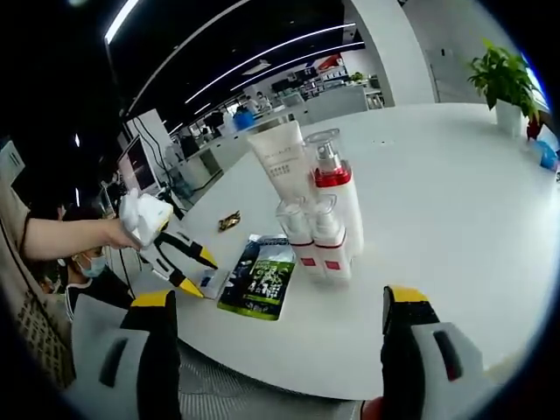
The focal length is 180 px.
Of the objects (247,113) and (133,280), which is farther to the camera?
(247,113)

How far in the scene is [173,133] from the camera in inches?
177.75

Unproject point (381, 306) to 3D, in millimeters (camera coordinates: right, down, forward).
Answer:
(114, 108, 158)

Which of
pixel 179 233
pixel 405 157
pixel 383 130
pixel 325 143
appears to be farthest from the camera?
pixel 383 130

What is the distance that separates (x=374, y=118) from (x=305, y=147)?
30.02 inches

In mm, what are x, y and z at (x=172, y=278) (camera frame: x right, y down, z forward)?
(-167, 110, 241)

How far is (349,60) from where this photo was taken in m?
3.46

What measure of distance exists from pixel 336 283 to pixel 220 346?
0.579 ft

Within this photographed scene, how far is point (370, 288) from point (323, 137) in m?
0.18

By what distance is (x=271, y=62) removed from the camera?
3963 mm

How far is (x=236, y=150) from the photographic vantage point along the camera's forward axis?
9.050 feet

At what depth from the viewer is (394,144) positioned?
0.43 meters

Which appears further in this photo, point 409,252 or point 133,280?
point 133,280

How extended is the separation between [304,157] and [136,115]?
5026 millimetres

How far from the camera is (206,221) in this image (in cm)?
51.4

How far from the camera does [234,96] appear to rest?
4.55 m

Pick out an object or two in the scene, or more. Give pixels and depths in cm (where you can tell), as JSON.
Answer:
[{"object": "white round table", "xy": [437, 201]}, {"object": "tall white tube", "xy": [278, 166], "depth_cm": 19.6}, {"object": "clear-capped pump bottle", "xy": [332, 188]}, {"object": "potted green plant", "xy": [503, 83]}]

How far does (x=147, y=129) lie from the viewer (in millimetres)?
3114
